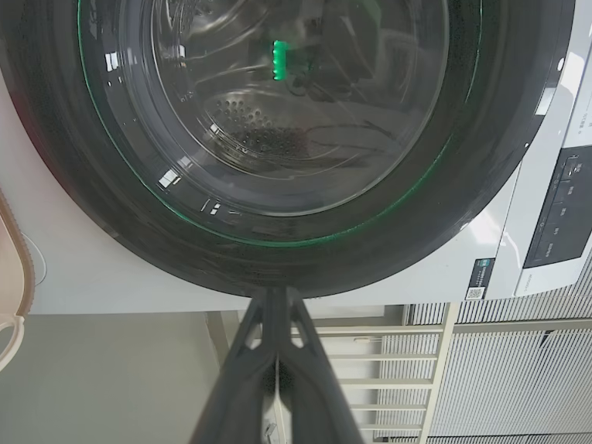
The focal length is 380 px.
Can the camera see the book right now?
no
